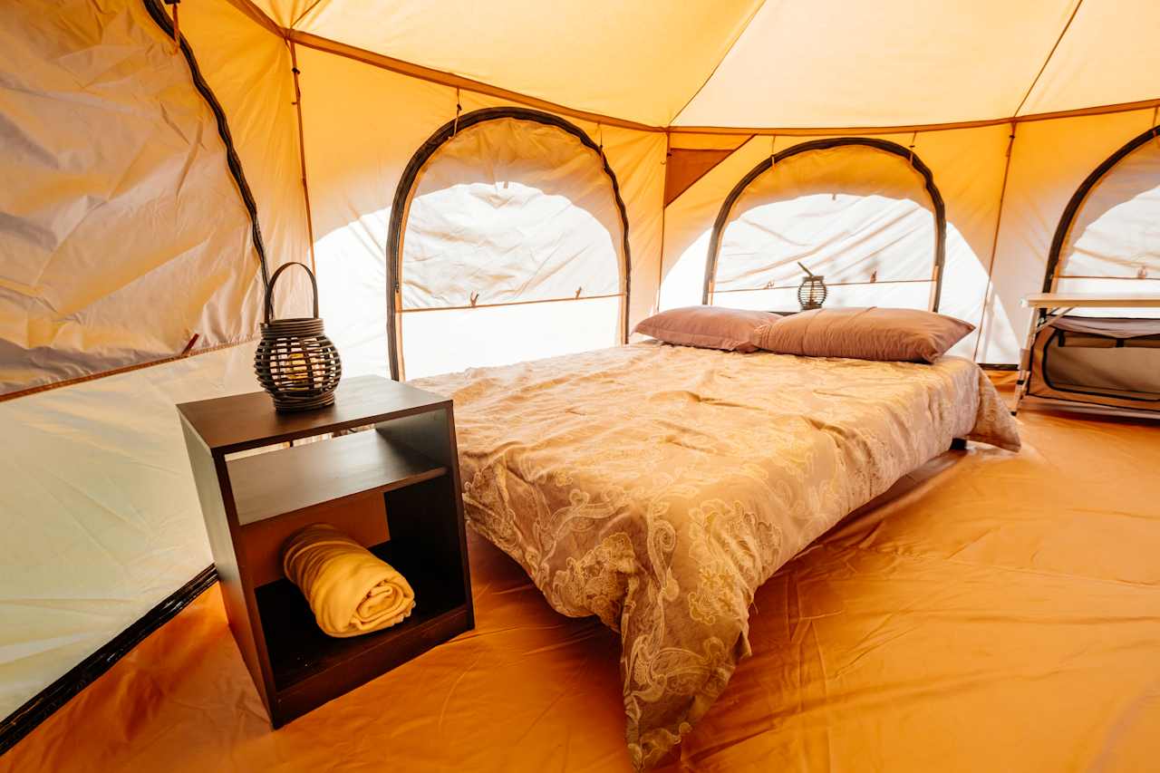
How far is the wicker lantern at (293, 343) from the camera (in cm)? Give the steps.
Edge pixels: (278, 267), (321, 409)
Physical span ~ 31.7 cm
Span in pixels = sqrt((321 - 278)**2 + (409 - 267)**2) = 148 px
Focal length ~ 520 px
Depth = focal length * physical span / span in pixels = 520 * 31.7 / 148 = 111.4 cm
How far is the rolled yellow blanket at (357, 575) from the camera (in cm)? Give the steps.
Edge pixels: (311, 526), (380, 630)
Physical span ~ 29.1 cm
Span in pixels = sqrt((380 - 311)**2 + (630 - 526)**2) = 125 px
Depth = focal length * physical span / span in pixels = 520 * 29.1 / 125 = 121.1 cm
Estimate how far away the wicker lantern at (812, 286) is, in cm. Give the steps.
Edge pixels: (803, 264), (803, 311)
Physical span ~ 30.9 cm
Span in pixels = 311 - 264 = 47 px
Depth = focal length * physical span / span in pixels = 520 * 30.9 / 47 = 341.9 cm
